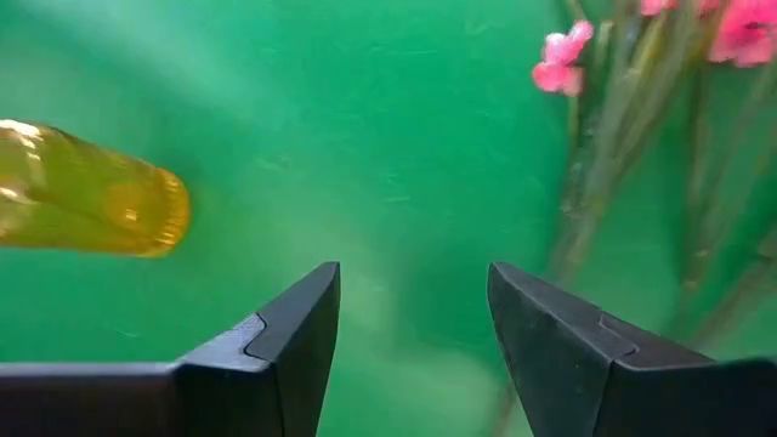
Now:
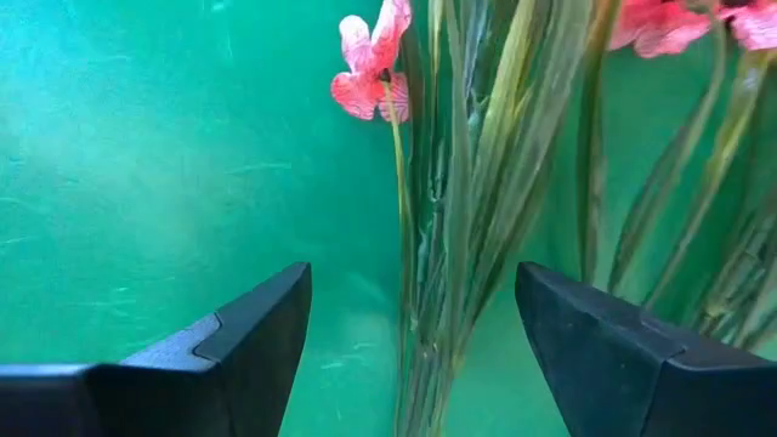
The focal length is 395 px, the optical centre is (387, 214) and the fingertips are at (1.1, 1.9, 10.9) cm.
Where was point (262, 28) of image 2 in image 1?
[498, 44]
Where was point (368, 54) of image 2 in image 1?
[560, 51]
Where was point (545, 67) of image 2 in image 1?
[670, 52]
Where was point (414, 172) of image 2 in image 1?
[581, 122]
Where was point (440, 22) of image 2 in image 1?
[607, 39]
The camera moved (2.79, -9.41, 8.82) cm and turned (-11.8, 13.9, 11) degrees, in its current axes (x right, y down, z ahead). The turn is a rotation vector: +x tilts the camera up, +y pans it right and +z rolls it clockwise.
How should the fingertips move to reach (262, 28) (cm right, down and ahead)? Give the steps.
Match in image 1: (498, 44)
Lens distortion: small
Corrected for the turn = (498, 44) rotated by (11.8, -13.9, -11) degrees = (362, -67)
Disparity in x = 362 - 262 = 100 px
Pixels from centre = 362 - 387 = -25 px
Depth = (focal length * move right - pixels from centre * move ahead) / disparity = (395 * 2.79 - (-25) * 8.82) / 100 = (1102.05 - (-220.5)) / 100 = 1322.55 / 100 = 13.2 cm
Right of the camera = (x - centre x) * depth / focal length = (262 - 387) * 13.2 / 395 = -4.2 cm
Down from the camera = (y - centre y) * depth / focal length = (28 - 214) * 13.2 / 395 = -6.2 cm
From the fingertips = (right, down, depth) - fingertips = (-4.2, -6.2, 13.2) - (1.1, 1.9, 10.9) = (-5.3, -8.1, 2.3) cm
Would the fingertips close on that exact spot? no
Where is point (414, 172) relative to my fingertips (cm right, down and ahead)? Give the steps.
Match in image 1: (581, 122)
Lens distortion: small
Corrected for the turn = (581, 122) rotated by (11.8, -13.9, -11) degrees = (455, 15)
Disparity in y = 15 - 172 = -157 px
Pixels from centre = 15 - 214 = -199 px
Depth = (focal length * move down - pixels from centre * move ahead) / disparity = (395 * (-9.41) - (-199) * 8.82) / (-157) = (-3716.95 - (-1755.18)) / (-157) = -1961.77 / (-157) = 12.5 cm
Right of the camera = (x - centre x) * depth / focal length = (414 - 387) * 12.5 / 395 = 0.9 cm
Down from the camera = (y - centre y) * depth / focal length = (172 - 214) * 12.5 / 395 = -1.3 cm
From the fingertips = (right, down, depth) - fingertips = (0.9, -1.3, 12.5) - (1.1, 1.9, 10.9) = (-0.2, -3.2, 1.6) cm
Would the fingertips close on that exact spot? no
